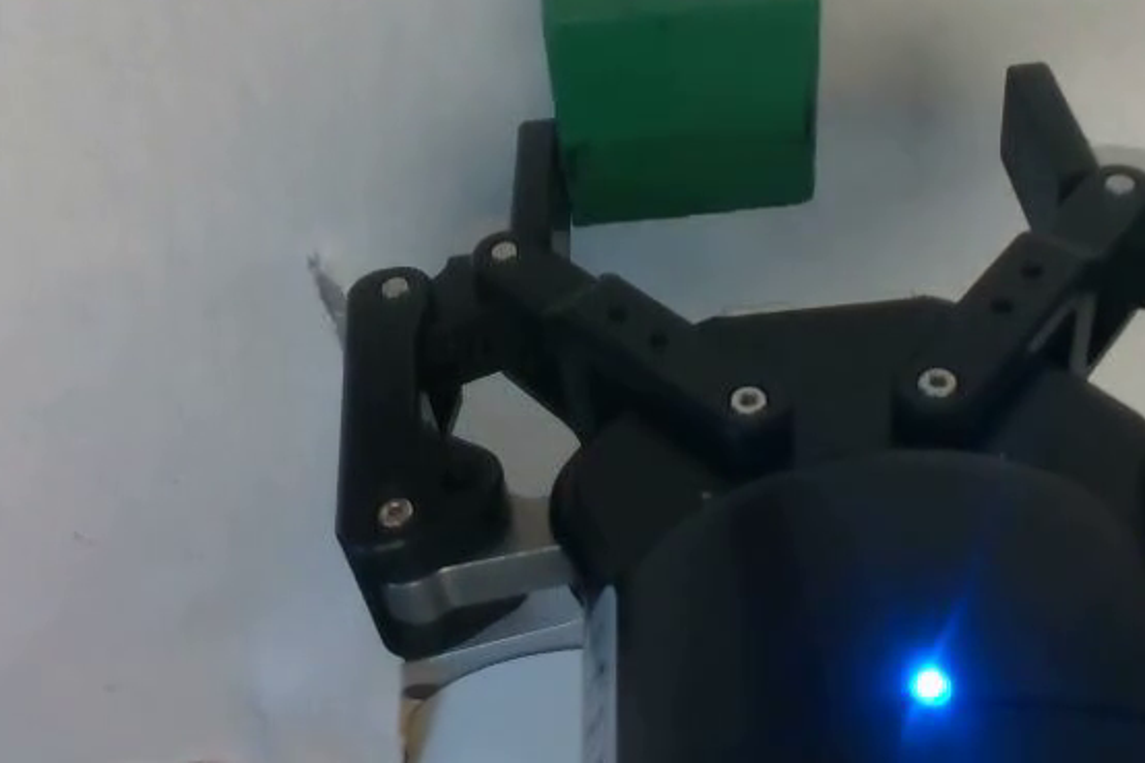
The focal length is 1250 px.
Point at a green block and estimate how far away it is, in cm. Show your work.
Location: (681, 32)
Opposite edges: (546, 55), (819, 26)
Size in the image = sqrt((819 - 546)^2 + (55 - 26)^2) = 275 px
Physical size ≈ 4.8 cm
Depth = focal length * physical size / size in the image = 1250 * 4.8 / 275 = 21.8 cm
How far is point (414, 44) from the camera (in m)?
0.276
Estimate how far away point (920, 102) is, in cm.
29.2
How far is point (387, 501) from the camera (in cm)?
14.7
